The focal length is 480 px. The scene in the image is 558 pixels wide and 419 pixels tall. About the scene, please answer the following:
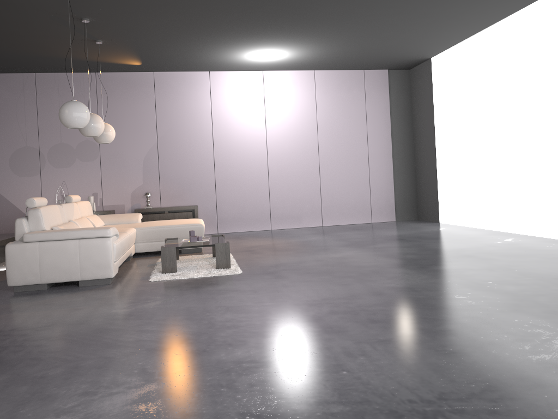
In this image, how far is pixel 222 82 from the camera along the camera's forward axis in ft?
29.4

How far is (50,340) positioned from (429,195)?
7.54 m

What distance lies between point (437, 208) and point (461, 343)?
6.68 m

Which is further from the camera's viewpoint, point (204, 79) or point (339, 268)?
point (204, 79)

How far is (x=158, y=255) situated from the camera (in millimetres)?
6394

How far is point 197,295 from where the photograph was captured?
12.8 feet

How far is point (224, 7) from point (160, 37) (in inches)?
55.7

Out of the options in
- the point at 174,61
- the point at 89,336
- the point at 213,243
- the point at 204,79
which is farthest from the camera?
the point at 204,79

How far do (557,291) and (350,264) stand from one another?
1.99m

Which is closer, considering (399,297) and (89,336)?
(89,336)

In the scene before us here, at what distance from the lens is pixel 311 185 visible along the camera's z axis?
30.3 feet

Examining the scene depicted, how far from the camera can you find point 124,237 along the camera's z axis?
5230 mm

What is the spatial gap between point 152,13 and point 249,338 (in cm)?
449

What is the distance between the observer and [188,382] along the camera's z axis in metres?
2.16

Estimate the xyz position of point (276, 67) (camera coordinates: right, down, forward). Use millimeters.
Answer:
(-45, -2169, 8863)

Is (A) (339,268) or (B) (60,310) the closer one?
(B) (60,310)

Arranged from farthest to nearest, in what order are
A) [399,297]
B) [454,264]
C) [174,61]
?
[174,61]
[454,264]
[399,297]

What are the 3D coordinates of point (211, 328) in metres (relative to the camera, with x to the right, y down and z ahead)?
(-0.42, 0.88, 2.97)

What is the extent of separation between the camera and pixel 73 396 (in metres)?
2.07

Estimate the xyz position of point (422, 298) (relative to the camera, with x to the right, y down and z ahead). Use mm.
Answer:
(1024, 801, 3441)

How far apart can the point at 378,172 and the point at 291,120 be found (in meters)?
2.00

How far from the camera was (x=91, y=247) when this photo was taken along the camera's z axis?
4.51m

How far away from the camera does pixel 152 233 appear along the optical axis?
6.36m
